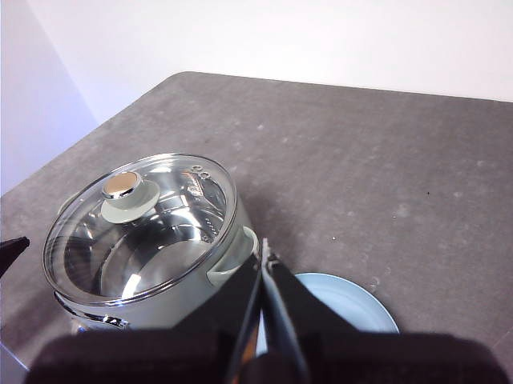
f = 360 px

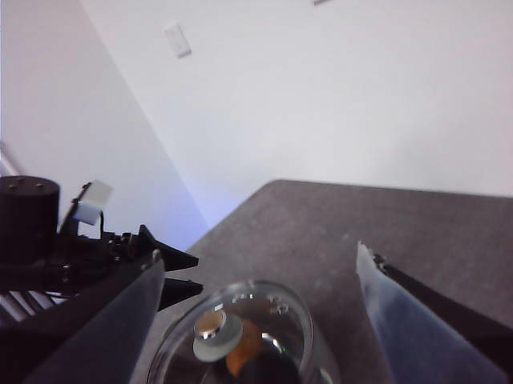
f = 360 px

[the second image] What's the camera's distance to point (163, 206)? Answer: 1653 mm
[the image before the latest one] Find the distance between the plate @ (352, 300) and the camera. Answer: 444 mm
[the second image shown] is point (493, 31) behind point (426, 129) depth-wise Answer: no
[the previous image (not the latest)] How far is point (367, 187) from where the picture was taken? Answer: 589 mm
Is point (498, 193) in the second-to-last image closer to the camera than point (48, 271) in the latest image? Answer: no
